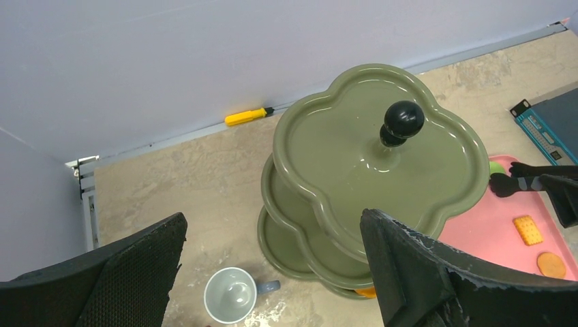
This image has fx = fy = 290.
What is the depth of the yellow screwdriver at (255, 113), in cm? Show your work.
Physical size: about 10.1 cm
Opposite edges: (225, 121), (273, 109)
Size in the image = sqrt((273 - 225)^2 + (121 - 109)^2) = 49 px
Distance = focal length * physical size / size in the image = 290 * 10.1 / 49 = 59.8 cm
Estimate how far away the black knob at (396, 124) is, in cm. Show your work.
Physical size: about 3.9 cm
Opposite edges: (380, 136), (420, 108)
Size in the image = sqrt((420 - 380)^2 + (136 - 108)^2) = 49 px
Distance = focal length * physical size / size in the image = 290 * 3.9 / 49 = 23.1 cm
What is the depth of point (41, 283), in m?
0.06
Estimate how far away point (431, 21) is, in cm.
56.3
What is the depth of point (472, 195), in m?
0.27
